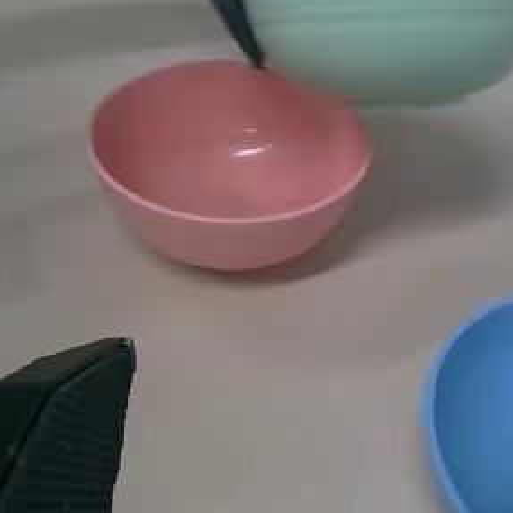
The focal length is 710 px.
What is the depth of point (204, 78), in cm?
36.1
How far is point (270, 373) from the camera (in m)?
0.293
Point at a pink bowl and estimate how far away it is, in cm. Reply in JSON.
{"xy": [229, 164], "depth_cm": 38.3}
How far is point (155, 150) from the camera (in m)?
0.357
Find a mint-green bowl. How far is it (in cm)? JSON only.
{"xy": [389, 22], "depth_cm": 26.3}
